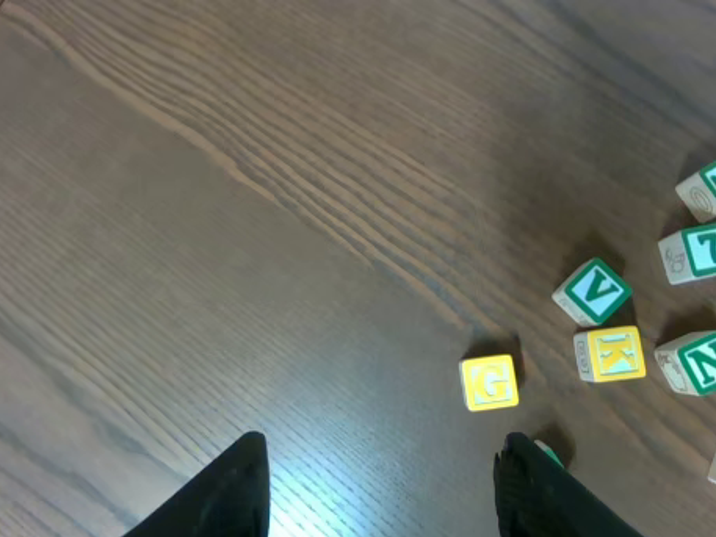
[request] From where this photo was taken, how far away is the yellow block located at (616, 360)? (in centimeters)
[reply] Approx. 29.7 centimeters
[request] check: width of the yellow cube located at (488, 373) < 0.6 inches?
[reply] No
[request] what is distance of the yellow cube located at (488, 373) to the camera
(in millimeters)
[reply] Approx. 302 millimeters
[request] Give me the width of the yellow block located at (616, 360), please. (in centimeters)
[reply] Approx. 2.9 centimeters
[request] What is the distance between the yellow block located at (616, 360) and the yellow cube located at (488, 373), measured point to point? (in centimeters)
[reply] Approx. 7.5 centimeters
